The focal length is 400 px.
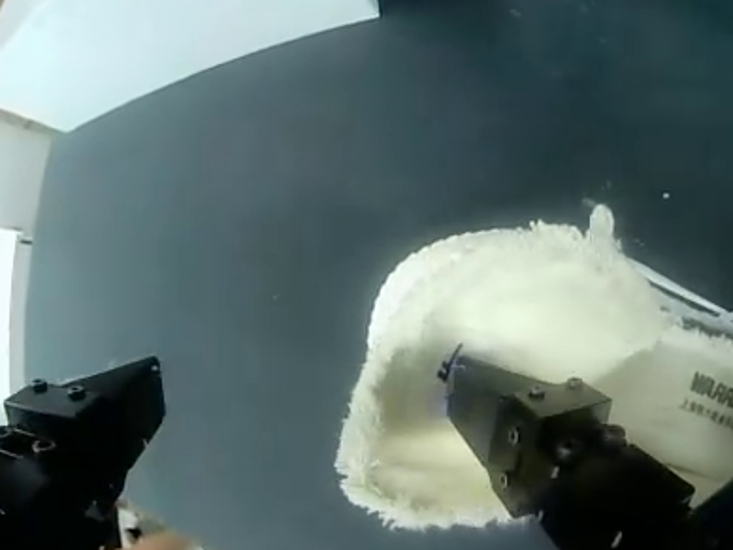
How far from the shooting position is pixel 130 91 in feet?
0.902

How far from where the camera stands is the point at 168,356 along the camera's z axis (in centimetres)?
26.0

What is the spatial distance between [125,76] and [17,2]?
8.69 inches

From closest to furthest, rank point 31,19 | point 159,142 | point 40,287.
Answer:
point 31,19
point 159,142
point 40,287

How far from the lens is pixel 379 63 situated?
0.719 ft

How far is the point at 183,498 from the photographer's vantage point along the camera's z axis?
0.823ft

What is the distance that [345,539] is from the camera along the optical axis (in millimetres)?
207

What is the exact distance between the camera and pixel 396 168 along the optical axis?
8.38 inches

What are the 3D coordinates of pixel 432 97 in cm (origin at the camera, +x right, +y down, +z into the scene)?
(4.0, -9.9, 20.8)

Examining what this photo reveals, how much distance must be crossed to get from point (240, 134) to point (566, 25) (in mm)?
226

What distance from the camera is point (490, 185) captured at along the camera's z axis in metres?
0.196

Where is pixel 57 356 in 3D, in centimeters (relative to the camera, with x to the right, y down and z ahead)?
(-31.5, 9.9, 31.9)

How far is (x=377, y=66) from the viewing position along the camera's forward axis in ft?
0.719

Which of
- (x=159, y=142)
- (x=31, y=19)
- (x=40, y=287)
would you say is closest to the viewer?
(x=31, y=19)

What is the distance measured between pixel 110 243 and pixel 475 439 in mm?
323

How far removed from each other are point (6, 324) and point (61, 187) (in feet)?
1.974

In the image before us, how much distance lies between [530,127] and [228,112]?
20.1 centimetres

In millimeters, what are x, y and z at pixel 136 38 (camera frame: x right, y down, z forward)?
(-153, -160, 202)

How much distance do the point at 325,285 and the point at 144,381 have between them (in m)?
0.141

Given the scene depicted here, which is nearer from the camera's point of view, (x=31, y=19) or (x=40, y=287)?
(x=31, y=19)

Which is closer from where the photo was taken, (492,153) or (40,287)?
(492,153)

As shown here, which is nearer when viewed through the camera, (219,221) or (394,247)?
(394,247)

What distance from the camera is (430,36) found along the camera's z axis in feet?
0.685
